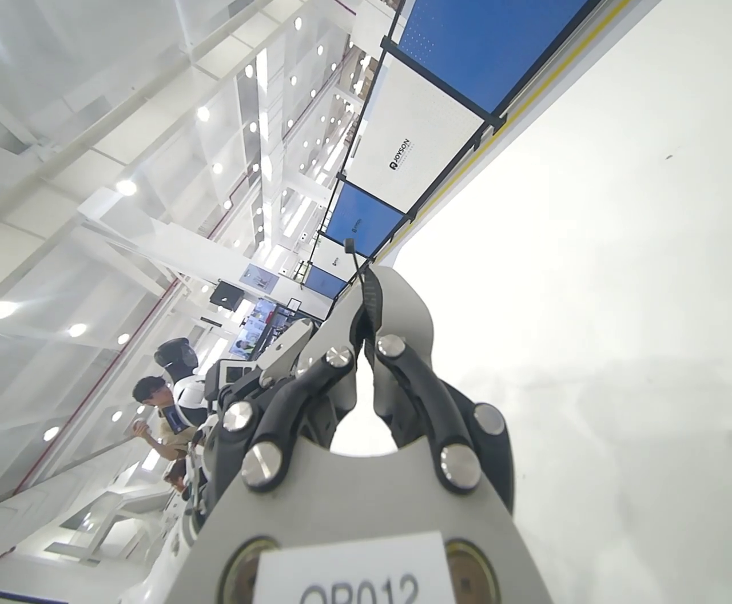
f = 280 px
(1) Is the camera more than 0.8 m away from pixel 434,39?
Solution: yes
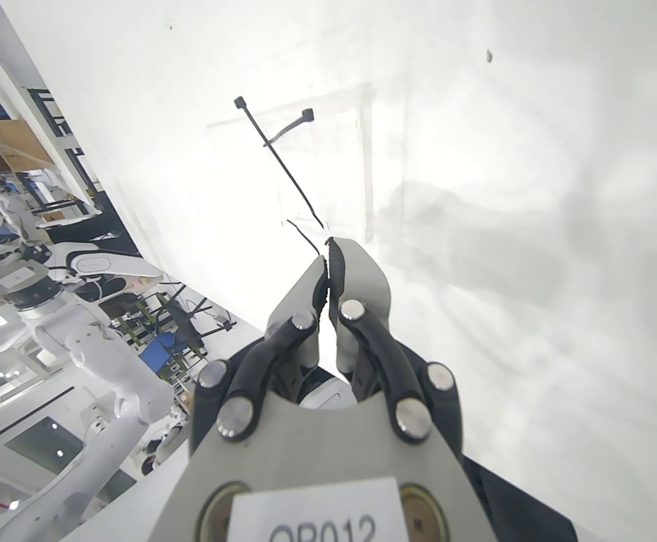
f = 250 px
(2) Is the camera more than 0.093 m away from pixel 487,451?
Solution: yes
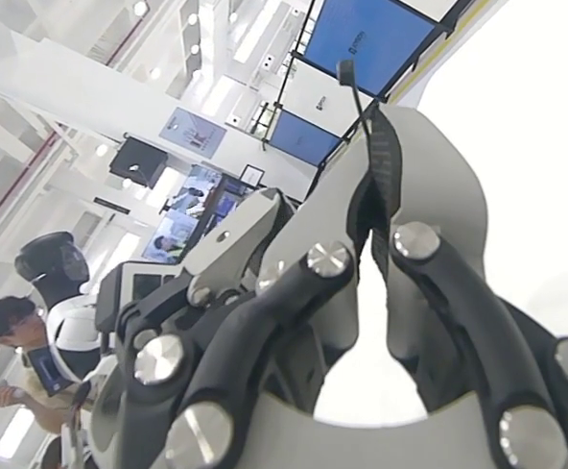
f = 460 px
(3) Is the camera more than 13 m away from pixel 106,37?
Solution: no
